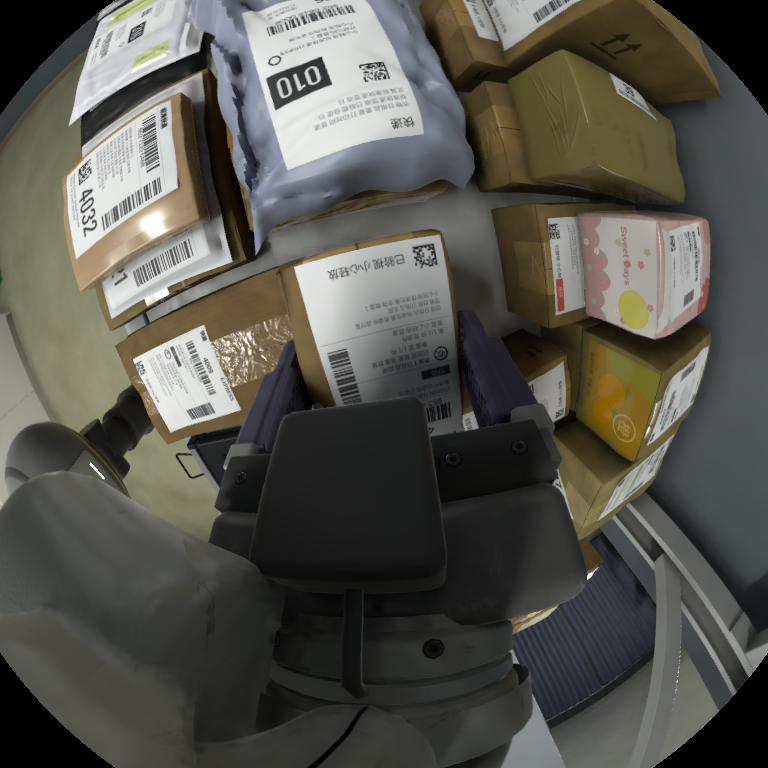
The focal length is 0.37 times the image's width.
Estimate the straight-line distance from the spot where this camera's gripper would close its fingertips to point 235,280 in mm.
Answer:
176

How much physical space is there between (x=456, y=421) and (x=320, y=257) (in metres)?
0.111

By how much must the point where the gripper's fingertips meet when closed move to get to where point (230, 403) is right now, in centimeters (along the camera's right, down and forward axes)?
(-14.8, 4.1, 9.1)

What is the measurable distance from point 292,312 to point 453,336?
0.076 metres

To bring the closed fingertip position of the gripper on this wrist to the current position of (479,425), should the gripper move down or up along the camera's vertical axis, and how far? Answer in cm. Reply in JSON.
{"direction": "down", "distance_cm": 4.0}

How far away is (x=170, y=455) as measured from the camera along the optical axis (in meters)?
1.322

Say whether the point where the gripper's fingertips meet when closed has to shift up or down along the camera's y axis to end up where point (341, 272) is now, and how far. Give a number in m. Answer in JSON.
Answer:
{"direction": "up", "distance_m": 0.024}

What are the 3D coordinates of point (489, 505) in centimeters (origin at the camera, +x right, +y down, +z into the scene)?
(2.3, 2.7, 5.6)

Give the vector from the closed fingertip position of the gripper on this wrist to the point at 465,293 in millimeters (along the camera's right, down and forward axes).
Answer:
(88, -74, 125)

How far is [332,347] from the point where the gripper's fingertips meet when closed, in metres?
0.038

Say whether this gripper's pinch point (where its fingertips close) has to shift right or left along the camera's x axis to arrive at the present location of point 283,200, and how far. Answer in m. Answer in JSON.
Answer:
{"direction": "left", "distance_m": 0.057}

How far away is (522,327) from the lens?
314mm

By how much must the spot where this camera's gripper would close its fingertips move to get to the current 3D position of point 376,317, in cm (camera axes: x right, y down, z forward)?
(-0.2, -0.7, -3.5)

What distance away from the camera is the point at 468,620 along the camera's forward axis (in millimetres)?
39

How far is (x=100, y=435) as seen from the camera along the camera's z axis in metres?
0.388

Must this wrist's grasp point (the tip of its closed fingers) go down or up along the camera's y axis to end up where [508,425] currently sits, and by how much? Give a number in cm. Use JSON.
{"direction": "down", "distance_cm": 3.3}

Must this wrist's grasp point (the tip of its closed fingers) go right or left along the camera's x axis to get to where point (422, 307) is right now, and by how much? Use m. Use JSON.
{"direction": "right", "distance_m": 0.019}

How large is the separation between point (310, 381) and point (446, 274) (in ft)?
0.263

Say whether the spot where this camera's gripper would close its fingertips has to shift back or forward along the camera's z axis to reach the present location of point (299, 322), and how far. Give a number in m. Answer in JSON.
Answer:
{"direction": "back", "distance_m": 0.036}

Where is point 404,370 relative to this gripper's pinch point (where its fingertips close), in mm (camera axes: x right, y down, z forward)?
(12, 16, -20)
